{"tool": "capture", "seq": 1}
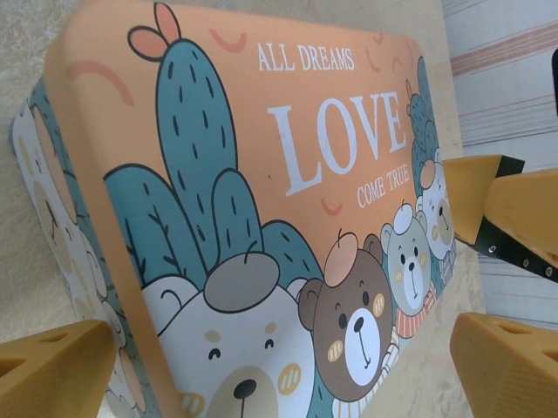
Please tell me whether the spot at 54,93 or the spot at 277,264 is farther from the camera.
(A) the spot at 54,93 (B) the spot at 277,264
B
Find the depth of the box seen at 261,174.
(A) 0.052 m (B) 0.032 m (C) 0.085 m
C
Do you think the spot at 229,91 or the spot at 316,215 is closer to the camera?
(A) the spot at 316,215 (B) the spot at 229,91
B
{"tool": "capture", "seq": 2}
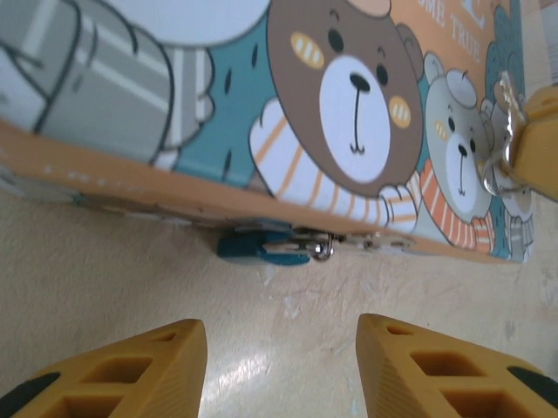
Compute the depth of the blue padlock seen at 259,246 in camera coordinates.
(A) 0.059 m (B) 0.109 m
B
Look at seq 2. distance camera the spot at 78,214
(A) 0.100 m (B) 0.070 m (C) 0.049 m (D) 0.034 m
A
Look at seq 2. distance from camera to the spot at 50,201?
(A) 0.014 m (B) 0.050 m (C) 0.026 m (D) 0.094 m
D
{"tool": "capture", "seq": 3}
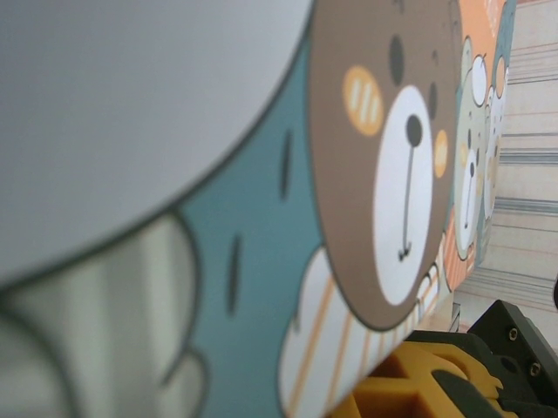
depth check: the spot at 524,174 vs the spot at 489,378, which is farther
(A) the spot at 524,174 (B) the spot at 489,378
A
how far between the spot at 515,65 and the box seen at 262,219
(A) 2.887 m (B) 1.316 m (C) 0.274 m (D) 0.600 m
D
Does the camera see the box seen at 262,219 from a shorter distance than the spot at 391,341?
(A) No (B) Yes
B
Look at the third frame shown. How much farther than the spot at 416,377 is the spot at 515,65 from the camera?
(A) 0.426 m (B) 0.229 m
A
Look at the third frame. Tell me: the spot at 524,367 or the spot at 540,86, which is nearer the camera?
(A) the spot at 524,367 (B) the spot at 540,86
A
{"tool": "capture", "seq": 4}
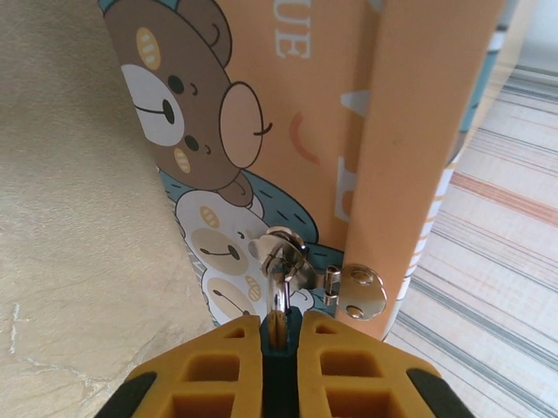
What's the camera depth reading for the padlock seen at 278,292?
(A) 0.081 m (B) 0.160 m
A
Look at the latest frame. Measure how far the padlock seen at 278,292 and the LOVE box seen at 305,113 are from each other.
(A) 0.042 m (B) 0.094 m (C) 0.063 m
A
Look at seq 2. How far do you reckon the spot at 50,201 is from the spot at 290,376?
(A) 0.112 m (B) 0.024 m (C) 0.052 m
A
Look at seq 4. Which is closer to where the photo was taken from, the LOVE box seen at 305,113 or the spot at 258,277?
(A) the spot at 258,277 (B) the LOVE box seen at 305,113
B
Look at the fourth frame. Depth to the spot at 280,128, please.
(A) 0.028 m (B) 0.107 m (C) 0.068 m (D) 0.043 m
C
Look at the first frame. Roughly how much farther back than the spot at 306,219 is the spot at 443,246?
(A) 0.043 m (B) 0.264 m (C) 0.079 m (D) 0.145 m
C
